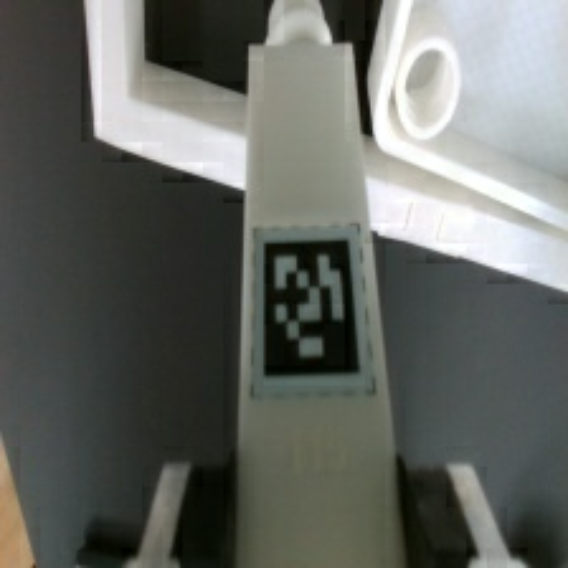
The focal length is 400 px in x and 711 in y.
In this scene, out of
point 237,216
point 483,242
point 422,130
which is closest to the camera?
point 422,130

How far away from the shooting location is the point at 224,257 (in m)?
0.302

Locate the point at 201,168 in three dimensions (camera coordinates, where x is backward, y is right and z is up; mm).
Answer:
(-238, -51, 37)

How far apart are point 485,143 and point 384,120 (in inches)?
3.20

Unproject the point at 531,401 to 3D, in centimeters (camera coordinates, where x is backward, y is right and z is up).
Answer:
(-34.1, 20.6, -5.8)

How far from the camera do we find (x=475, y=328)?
12.36 inches

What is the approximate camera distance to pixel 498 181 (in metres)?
0.239

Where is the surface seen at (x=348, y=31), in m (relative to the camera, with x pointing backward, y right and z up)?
(-0.236, 0.036, 0.082)

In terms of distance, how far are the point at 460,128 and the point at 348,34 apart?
80mm

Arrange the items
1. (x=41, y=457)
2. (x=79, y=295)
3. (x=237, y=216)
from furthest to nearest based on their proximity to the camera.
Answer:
1. (x=41, y=457)
2. (x=79, y=295)
3. (x=237, y=216)

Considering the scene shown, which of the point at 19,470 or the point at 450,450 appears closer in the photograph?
the point at 450,450

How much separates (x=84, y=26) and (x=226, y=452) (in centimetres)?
23.7

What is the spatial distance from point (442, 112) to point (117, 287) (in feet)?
0.807

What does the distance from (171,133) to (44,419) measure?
25.3 centimetres

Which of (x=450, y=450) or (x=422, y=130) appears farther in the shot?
(x=450, y=450)

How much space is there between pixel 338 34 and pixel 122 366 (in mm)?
240

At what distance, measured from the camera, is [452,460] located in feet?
1.221

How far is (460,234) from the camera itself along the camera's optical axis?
248mm

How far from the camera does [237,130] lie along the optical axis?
9.18 inches

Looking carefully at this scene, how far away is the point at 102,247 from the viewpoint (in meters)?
0.304

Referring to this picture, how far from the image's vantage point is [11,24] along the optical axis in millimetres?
244

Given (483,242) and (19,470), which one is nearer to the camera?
(483,242)

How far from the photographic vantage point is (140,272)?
31.1 centimetres
